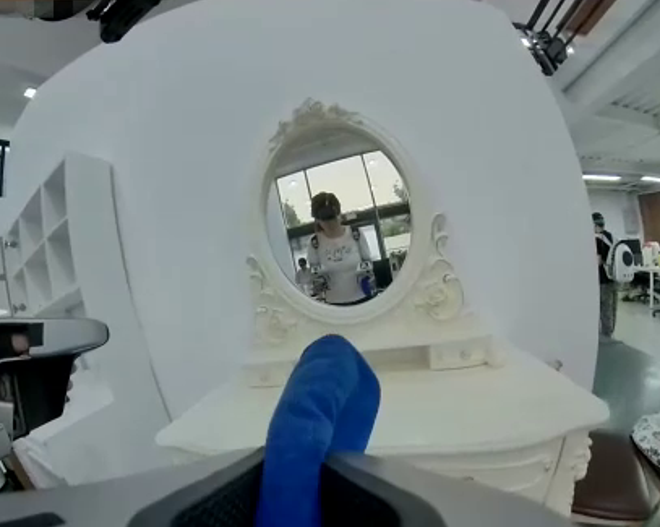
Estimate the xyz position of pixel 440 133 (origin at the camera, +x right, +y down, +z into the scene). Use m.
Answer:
(0.336, -0.401, 0.725)

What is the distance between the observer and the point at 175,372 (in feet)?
2.89

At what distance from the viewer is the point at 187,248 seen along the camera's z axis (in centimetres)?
86.3

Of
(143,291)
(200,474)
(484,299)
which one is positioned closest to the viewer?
(200,474)

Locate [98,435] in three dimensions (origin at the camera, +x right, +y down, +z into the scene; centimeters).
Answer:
(-88.6, 61.5, 52.4)

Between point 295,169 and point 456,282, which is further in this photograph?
point 295,169

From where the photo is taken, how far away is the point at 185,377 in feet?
2.87

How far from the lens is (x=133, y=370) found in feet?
2.64

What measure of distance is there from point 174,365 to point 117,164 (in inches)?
40.86

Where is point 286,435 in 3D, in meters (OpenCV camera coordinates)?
(-0.016, 0.066, 0.078)

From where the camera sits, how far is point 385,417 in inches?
16.89

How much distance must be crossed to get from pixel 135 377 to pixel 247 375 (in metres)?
0.65

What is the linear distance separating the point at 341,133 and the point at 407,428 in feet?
2.70

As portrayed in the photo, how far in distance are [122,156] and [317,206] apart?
3.341 ft

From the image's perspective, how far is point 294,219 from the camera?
81.1cm

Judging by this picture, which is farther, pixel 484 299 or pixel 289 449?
pixel 484 299

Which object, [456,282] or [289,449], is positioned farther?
[456,282]

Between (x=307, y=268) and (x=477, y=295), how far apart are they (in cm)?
52.7

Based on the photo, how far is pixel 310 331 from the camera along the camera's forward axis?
75.5 centimetres

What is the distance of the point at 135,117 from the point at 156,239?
0.66 metres

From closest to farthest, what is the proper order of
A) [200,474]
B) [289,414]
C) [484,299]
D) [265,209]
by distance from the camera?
[200,474], [289,414], [484,299], [265,209]

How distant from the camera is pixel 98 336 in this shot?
160mm

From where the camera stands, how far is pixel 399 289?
2.370 ft
